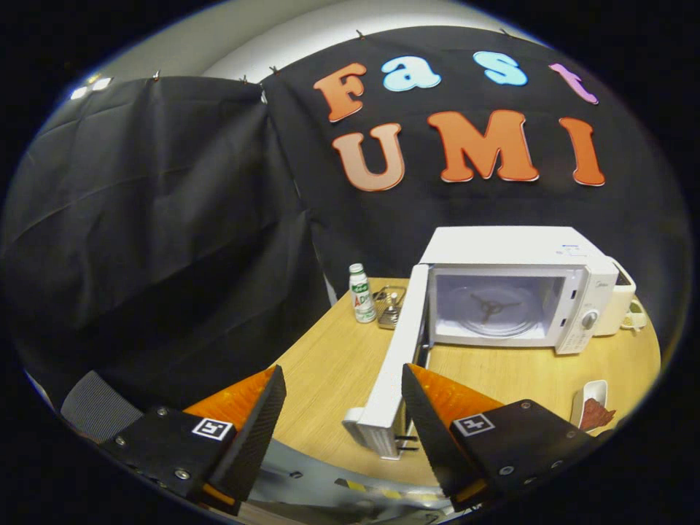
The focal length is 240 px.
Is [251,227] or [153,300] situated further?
[251,227]

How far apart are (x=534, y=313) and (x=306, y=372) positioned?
597 millimetres

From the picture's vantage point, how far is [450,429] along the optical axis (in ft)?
0.210

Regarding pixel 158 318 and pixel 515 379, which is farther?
pixel 158 318

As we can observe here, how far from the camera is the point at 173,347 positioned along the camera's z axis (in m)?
0.591

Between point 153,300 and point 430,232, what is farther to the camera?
point 430,232

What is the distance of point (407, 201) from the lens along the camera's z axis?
2.866 ft

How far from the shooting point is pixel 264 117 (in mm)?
867

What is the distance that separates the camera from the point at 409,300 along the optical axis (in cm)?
34.1

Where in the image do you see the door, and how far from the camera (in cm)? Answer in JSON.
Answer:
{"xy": [387, 378], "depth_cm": 21.8}

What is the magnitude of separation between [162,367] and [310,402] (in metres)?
0.563

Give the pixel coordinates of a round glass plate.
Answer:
[492,305]

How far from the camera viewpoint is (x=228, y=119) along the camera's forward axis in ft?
2.376

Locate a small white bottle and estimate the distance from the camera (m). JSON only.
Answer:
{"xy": [362, 294], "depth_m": 0.647}

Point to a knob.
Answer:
(589, 318)

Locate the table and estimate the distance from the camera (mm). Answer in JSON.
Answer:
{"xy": [332, 365], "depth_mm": 539}

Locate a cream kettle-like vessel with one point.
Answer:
(625,303)

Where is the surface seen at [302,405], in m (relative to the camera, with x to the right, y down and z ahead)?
(-0.102, 0.358, 0.429)

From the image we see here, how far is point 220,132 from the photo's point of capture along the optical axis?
709 mm

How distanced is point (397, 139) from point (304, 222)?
610mm

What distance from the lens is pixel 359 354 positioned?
1.843ft

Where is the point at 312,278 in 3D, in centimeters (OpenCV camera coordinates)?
(-18.6, 8.9, 117.0)

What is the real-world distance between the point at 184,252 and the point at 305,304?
2.113 feet
